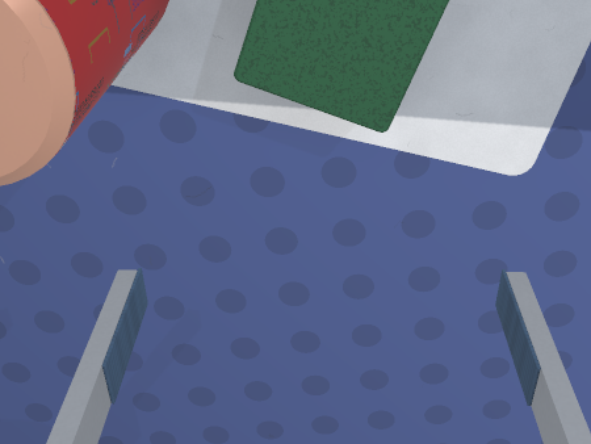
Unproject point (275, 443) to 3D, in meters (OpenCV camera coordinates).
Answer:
(-0.012, 0.136, 0.416)

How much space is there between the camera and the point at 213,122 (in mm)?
301

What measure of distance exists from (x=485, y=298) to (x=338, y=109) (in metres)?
0.148

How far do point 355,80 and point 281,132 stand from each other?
61 millimetres

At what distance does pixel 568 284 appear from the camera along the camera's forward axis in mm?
338

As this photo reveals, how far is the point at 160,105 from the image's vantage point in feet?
0.979

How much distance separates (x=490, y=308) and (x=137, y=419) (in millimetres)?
220

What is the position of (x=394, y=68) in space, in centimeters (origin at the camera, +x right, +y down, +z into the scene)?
(3.6, -5.6, 24.5)

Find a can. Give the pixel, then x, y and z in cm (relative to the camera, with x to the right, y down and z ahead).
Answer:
(17,29), at (-6.4, -4.4, 15.7)

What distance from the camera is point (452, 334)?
0.360m

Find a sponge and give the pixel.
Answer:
(355, 3)

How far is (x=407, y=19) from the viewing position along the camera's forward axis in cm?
23.5

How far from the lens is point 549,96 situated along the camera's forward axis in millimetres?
285

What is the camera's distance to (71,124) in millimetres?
175

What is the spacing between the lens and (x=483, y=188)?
31.1 centimetres
